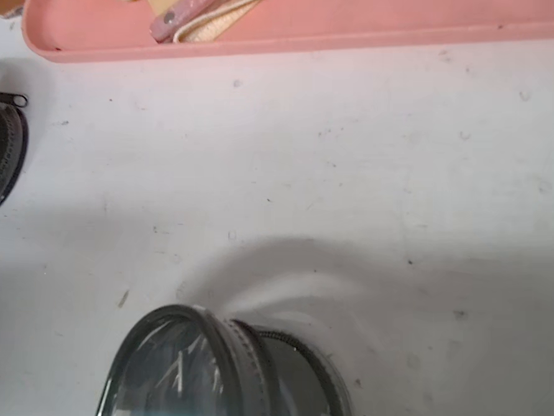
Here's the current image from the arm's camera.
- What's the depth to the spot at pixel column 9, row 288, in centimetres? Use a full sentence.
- Looking through the camera, the spot at pixel column 9, row 288 is about 20.6 cm away.
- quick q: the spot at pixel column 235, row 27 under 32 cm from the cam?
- yes
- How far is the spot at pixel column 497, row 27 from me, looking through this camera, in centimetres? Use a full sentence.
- The spot at pixel column 497, row 27 has a depth from the camera of 16.2 cm.
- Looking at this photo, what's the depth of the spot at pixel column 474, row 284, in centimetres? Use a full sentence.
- The spot at pixel column 474, row 284 is at a depth of 14.3 cm.
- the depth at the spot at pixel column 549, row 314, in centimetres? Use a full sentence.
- The distance from the camera to the spot at pixel column 549, row 314 is 13.3 cm.
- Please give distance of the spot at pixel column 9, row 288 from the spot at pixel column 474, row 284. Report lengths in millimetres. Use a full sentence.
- distance from the spot at pixel column 9, row 288 to the spot at pixel column 474, row 284 is roughly 213 mm
